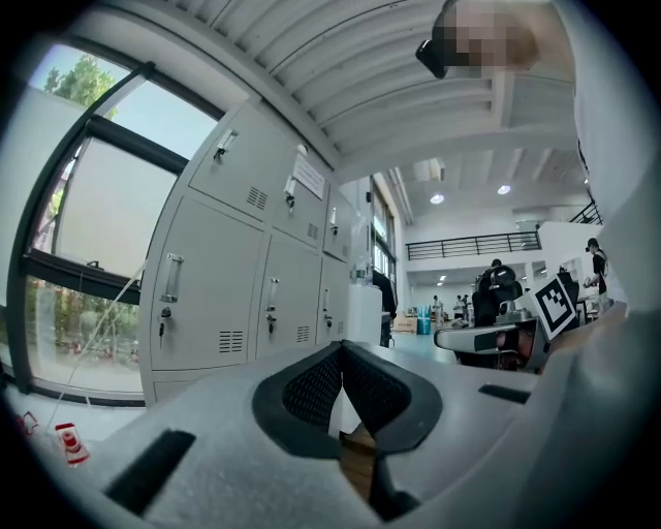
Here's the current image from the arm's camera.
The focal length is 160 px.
distance camera the lockers near <248, 279>
Its depth is about 17.2 in.
farther from camera: the surface at <318, 137> than the surface at <290, 158>? Yes or no?
Yes.
Which is at less depth: the surface at <201, 277> or the surface at <470, 246>?
The surface at <201, 277> is the nearer one.
Checking: how far is the lockers near <248, 279> from the surface at <318, 137>?
About 67.1 in, straight-line.
Is the surface at <304, 322> further away from the camera than the surface at <370, 325>? Yes or no?
No.
